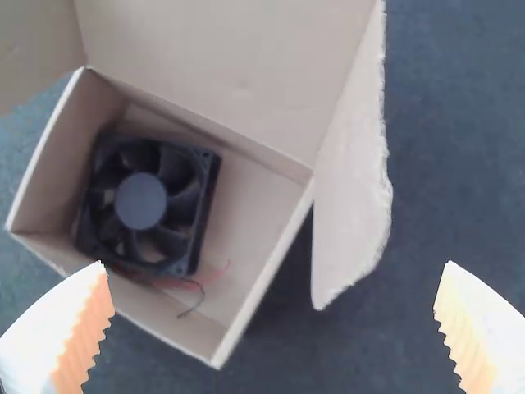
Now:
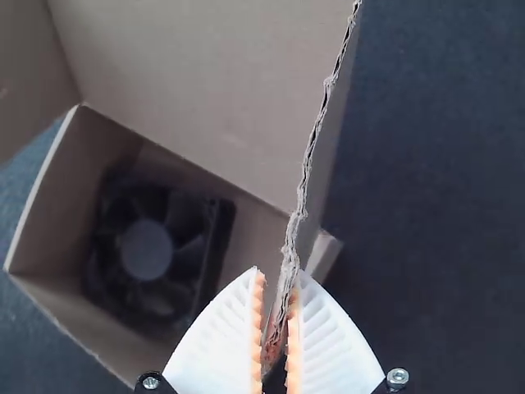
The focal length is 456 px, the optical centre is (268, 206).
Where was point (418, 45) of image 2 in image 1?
hidden
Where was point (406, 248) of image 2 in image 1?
hidden
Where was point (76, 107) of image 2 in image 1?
[82, 68]
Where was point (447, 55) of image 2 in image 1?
[407, 28]
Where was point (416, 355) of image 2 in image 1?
[388, 288]
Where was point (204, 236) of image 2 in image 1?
[198, 185]
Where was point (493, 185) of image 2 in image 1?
[449, 140]
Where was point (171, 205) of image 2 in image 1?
[163, 159]
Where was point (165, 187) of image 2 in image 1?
[157, 142]
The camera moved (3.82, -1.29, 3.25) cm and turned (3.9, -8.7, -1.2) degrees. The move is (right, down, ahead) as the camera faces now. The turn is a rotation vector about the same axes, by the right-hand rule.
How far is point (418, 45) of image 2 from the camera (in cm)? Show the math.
In image 1: hidden, so can't triangulate
Depth ~ 29.9 cm
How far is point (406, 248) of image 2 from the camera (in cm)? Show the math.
In image 1: hidden, so can't triangulate
Depth ~ 28.1 cm
